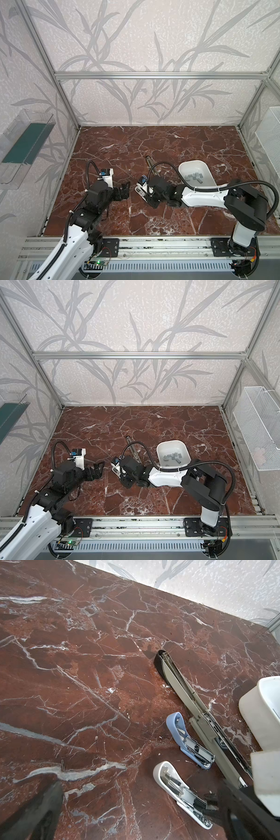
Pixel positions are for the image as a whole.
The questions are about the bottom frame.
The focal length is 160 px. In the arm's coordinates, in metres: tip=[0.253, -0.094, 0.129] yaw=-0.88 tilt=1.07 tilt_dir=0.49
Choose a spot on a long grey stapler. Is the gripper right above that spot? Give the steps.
Long grey stapler: at (182, 686)
Going straight down, the gripper lands at: (102, 798)
Gap right in the image: about 0.124 m
Gap up in the image: about 0.169 m
Image right, in the arm's axes = (cos(yaw), sin(yaw)) = (cos(-0.88), sin(-0.88)) = (0.637, -0.771)
Image up, in the arm's axes = (-sin(yaw), cos(yaw)) = (0.771, 0.637)
Move = gap right * image right + gap up * image up = 0.124 * (0.637, -0.771) + 0.169 * (0.771, 0.637) = (0.209, 0.012) m
Goal = tip + move = (0.253, -0.094) + (0.209, 0.012) = (0.462, -0.082) m
Distance to move = sqrt(0.209^2 + 0.012^2) = 0.209 m
Lined up (within 0.02 m)? 0.209 >= 0.02, so no
